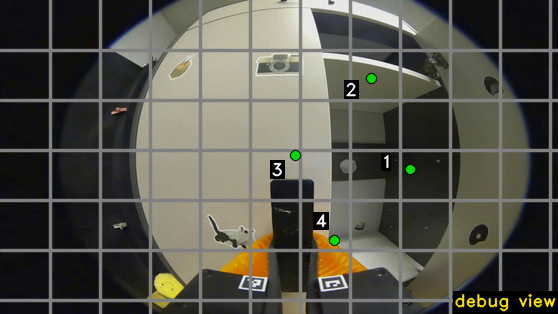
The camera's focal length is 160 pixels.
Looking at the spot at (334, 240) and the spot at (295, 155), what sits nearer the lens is the spot at (295, 155).
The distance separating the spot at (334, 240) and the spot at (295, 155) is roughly 18 in.
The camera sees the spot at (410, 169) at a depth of 12 in.
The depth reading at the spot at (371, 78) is 9 in.
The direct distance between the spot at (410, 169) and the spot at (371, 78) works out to 10 in.
